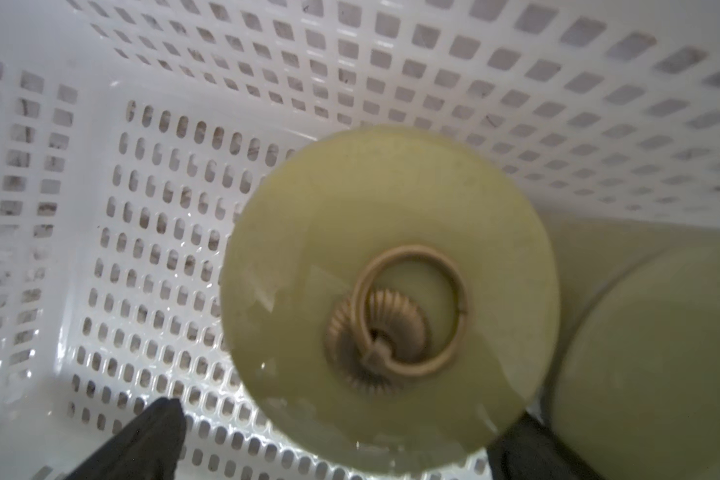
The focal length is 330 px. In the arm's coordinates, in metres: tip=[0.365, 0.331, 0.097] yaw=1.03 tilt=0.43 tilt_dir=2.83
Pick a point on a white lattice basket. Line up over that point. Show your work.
White lattice basket: pixel (102, 77)
Spot straight below the gripper: (336, 414)
Error right in the image ≈ -0.122 m
Error up in the image ≈ 0.113 m
Image right, in the arm's axes = (cos(yaw), sin(yaw)) = (cos(1.03), sin(1.03)) = (0.515, 0.857)
Image up, in the arm's axes = (-sin(yaw), cos(yaw)) = (-0.857, 0.515)
Move = error right × image right + error up × image up = -0.122 × (0.515, 0.857) + 0.113 × (-0.857, 0.515) = (-0.160, -0.046) m
New position = tip + move = (0.365, 0.331) + (-0.160, -0.046) = (0.205, 0.285) m
Length of the move = √((-0.160)² + (-0.046)²) = 0.166 m
Lined up to begin with (within 0.02 m)? 0.166 ≥ 0.02, so no
